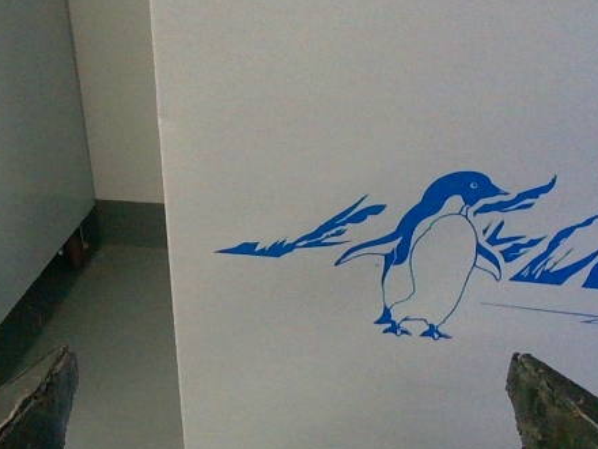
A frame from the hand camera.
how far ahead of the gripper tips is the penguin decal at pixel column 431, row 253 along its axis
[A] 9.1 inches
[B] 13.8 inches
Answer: [A] 9.1 inches
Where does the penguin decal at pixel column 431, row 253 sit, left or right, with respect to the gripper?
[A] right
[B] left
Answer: [A] right
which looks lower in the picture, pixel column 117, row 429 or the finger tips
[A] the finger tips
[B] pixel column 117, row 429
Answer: [B] pixel column 117, row 429
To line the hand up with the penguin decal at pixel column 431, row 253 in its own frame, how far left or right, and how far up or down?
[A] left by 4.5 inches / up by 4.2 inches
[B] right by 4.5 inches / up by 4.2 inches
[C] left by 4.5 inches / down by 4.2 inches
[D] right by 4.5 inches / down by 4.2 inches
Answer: [D] right by 4.5 inches / down by 4.2 inches
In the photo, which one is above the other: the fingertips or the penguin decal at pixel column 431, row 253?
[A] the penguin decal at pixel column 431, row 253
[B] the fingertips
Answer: [A] the penguin decal at pixel column 431, row 253
